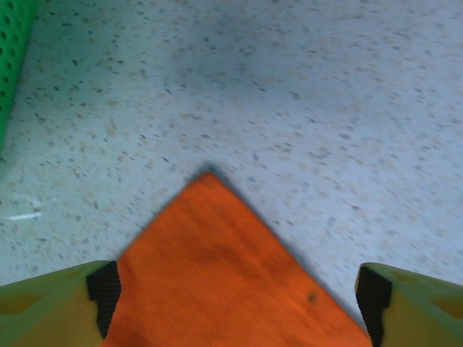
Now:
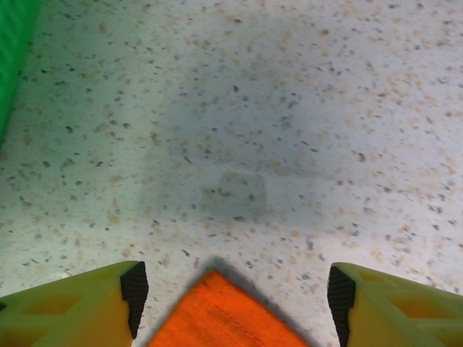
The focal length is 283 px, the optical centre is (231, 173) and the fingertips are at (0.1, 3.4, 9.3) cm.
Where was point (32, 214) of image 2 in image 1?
[46, 127]
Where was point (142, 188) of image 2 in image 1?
[133, 110]
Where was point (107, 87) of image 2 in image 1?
[105, 30]
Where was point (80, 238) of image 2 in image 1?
[84, 146]
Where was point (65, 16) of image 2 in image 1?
out of view
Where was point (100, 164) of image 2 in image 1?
[100, 91]
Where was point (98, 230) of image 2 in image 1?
[98, 141]
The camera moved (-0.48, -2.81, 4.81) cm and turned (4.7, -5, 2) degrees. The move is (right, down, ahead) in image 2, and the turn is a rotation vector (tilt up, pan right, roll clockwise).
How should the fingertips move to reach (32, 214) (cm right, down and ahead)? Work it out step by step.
In image 1: (46, 127)
Lens distortion: small
With the camera's turn undone = (46, 127) rotated by (-4.7, 5, -2) degrees = (80, 158)
Parallax in y = 158 − 214 = -56 px
Pixels from centre = 158 − 173 = -15 px
Depth = (focal length × move down − pixels from centre × move ahead) ÷ parallax = (283 × (-2.81) − (-15) × 4.81) ÷ (-56) = (-795.23 − (-72.15)) ÷ (-56) = -723.08 ÷ (-56) = 12.9 cm
Right of the camera = (x − centre x) × depth ÷ focal length = (32 − 231) × 12.9 ÷ 283 = -9.1 cm
Down from the camera = (y − centre y) × depth ÷ focal length = (214 − 173) × 12.9 ÷ 283 = 1.9 cm
From the fingertips = (right, down, depth) − fingertips = (-9.1, 1.9, 12.9) − (0.1, 3.4, 9.3) = (-9.2, -1.5, 3.6) cm
Between the fingers? no
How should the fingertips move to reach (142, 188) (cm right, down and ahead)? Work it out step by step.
In image 1: (133, 110)
Lens distortion: small
With the camera's turn undone = (133, 110) rotated by (-4.7, 5, -2) degrees = (159, 138)
Parallax in y = 138 − 188 = -50 px
Pixels from centre = 138 − 173 = -35 px
Depth = (focal length × move down − pixels from centre × move ahead) ÷ parallax = (283 × (-2.81) − (-35) × 4.81) ÷ (-50) = (-795.23 − (-168.35)) ÷ (-50) = -626.88 ÷ (-50) = 12.5 cm
Right of the camera = (x − centre x) × depth ÷ focal length = (142 − 231) × 12.5 ÷ 283 = -3.9 cm
Down from the camera = (y − centre y) × depth ÷ focal length = (188 − 173) × 12.5 ÷ 283 = 0.7 cm
From the fingertips = (right, down, depth) − fingertips = (-3.9, 0.7, 12.5) − (0.1, 3.4, 9.3) = (-4.0, -2.7, 3.2) cm
Between the fingers? no
